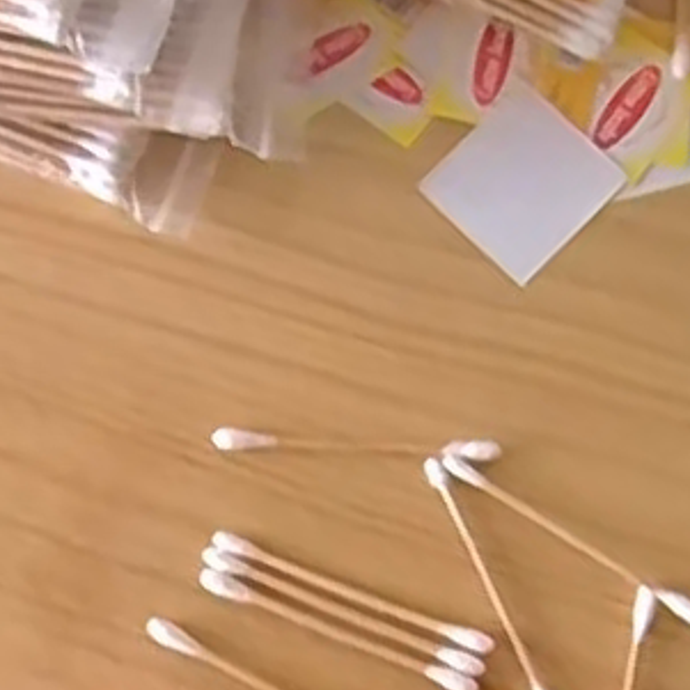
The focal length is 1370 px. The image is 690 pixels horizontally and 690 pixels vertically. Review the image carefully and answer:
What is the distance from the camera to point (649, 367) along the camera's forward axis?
356 mm

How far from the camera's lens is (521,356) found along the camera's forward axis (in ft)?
1.169

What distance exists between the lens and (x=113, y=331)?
355 mm

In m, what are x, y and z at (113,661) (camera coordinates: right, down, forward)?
(-0.056, 0.077, 0.337)

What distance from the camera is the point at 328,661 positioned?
13.33 inches

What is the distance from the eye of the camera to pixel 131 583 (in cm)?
34.3

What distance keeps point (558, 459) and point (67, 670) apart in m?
0.132

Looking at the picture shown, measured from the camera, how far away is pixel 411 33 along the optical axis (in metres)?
0.373

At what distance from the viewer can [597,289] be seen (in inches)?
14.21

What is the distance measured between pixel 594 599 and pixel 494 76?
138mm

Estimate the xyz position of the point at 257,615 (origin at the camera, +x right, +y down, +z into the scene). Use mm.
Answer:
(-21, 66, 340)

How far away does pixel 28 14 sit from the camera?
306mm

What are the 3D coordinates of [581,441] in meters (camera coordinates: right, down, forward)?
(0.059, 0.024, 0.351)

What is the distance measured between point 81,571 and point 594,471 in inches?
5.15

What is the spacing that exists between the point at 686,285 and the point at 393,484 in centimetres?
9.3

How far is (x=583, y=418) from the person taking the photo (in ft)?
1.157

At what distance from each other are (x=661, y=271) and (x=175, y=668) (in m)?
0.160

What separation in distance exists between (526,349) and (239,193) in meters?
0.085
